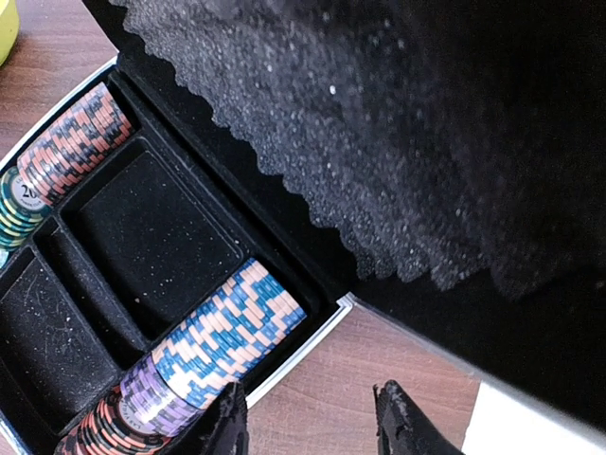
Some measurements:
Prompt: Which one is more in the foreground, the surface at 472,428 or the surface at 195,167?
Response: surface at 195,167

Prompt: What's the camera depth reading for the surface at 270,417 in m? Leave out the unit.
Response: 0.164

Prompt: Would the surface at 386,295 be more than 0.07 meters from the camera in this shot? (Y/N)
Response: Y

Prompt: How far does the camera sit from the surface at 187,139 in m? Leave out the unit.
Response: 0.149

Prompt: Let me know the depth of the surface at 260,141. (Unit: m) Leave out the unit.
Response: 0.128

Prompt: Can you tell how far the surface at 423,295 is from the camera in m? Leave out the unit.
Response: 0.078

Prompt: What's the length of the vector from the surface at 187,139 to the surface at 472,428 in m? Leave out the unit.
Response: 0.262

